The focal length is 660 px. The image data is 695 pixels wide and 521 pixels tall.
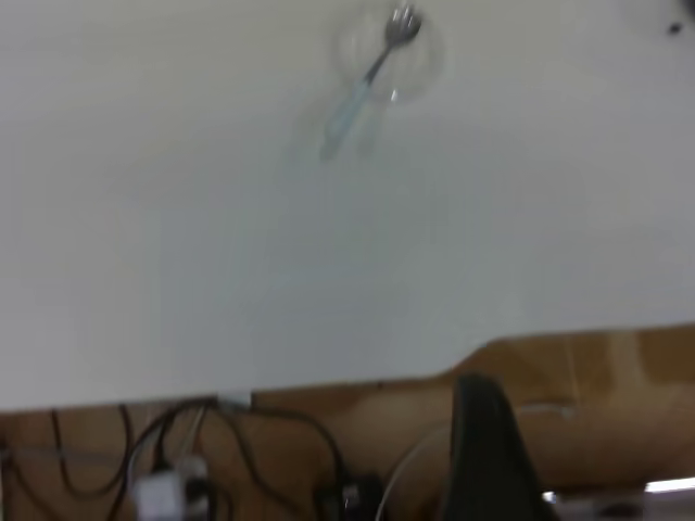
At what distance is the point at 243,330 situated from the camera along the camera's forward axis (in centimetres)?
48.4

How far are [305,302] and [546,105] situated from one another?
24.3 cm

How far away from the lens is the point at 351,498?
1187 mm

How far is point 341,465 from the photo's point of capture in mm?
1199

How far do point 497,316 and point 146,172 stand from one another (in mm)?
285

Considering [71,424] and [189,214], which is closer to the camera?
[189,214]

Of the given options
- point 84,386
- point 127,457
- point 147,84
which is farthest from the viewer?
point 127,457

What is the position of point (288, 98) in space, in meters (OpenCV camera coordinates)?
(-0.052, -0.134, 0.522)

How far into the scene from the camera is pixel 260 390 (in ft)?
1.570

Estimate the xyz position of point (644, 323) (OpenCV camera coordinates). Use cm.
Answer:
(21.1, 4.1, 48.9)

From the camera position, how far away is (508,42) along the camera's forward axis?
0.535m

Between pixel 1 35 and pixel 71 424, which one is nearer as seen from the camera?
pixel 1 35

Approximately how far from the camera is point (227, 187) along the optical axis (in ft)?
1.660

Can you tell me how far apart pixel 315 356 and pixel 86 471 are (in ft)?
2.951

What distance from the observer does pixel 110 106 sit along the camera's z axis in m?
0.518

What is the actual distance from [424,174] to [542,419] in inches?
33.94

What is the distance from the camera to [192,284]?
490mm

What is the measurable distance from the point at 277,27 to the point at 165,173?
0.148 metres

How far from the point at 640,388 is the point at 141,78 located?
3.537 feet

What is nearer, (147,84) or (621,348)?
(147,84)

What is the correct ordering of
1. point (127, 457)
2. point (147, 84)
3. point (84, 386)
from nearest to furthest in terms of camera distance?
point (84, 386)
point (147, 84)
point (127, 457)

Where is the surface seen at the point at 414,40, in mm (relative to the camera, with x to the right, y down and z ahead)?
(47, -182, 533)

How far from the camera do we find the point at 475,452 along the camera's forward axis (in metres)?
0.097
